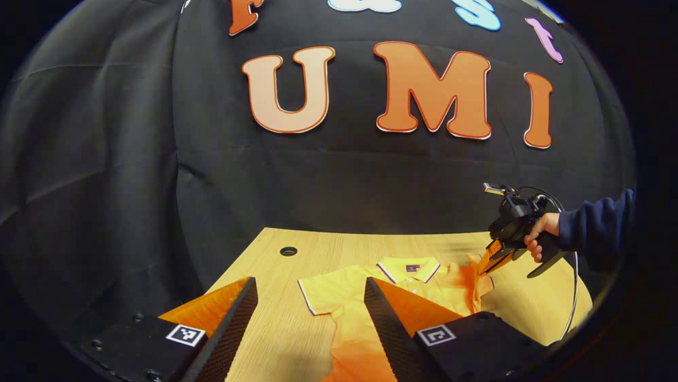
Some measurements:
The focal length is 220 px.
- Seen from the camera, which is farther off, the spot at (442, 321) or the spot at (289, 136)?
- the spot at (289, 136)
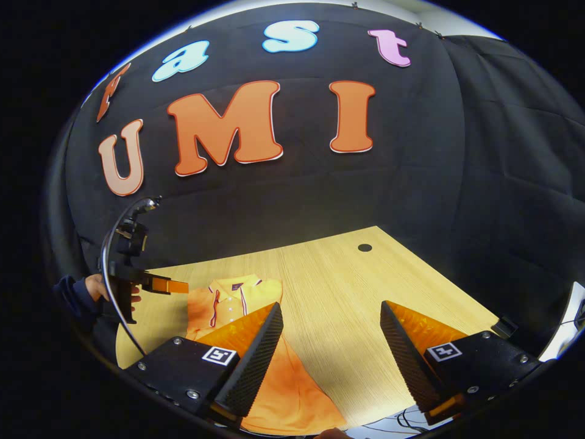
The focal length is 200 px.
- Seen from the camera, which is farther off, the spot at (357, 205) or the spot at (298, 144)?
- the spot at (357, 205)
